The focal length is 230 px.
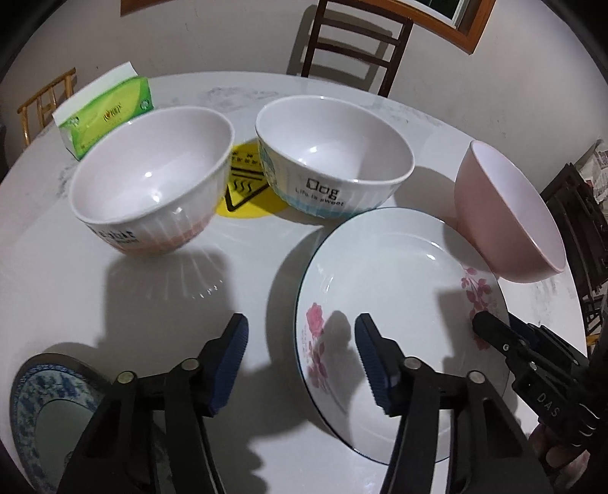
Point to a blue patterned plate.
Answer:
[41, 418]

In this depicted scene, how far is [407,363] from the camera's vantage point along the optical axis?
0.075 metres

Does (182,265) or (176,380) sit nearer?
(176,380)

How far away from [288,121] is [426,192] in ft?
0.541

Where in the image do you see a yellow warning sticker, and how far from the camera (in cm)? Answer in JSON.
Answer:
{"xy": [247, 182], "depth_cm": 18.5}

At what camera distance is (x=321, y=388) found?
3.96 inches

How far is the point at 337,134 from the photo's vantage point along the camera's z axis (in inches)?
7.40

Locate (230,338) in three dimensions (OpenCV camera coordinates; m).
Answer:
(-0.030, 0.033, 0.090)

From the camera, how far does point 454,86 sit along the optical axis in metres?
0.690

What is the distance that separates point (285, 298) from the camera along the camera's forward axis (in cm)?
14.2

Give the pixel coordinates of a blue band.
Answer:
(334, 160)

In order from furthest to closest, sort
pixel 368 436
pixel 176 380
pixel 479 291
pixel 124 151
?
1. pixel 479 291
2. pixel 124 151
3. pixel 368 436
4. pixel 176 380

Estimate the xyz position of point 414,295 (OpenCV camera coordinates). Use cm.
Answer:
(8.2, 2.8, 15.8)

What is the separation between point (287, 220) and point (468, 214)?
14.7 cm

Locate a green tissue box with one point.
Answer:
(106,117)

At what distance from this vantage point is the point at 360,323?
0.354 feet

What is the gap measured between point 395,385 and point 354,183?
0.318 feet

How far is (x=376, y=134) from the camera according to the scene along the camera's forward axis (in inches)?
6.78

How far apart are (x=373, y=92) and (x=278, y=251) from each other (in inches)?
40.79

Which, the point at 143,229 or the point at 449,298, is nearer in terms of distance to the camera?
the point at 143,229

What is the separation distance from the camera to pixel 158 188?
16.6 centimetres

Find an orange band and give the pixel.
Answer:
(167, 244)
